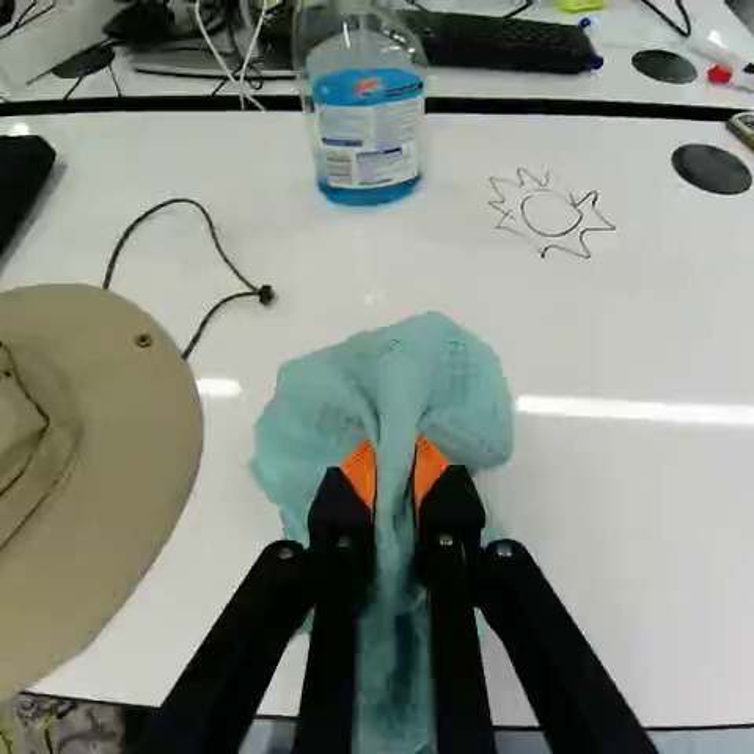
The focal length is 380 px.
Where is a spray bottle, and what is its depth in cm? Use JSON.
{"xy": [365, 120], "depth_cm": 32.1}
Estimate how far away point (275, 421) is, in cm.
19.0
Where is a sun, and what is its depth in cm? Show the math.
Pixel: (550, 214)
Edge pixels: (490, 187), (588, 233)
Size in the image = √((588 - 490)² + (233 - 187)²) = 108 px
True size ≈ 11.4 cm
Depth = focal length × true size / size in the image = 380 × 11.4 / 108 = 40.1 cm
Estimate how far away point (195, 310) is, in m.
0.339
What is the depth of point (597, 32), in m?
0.550
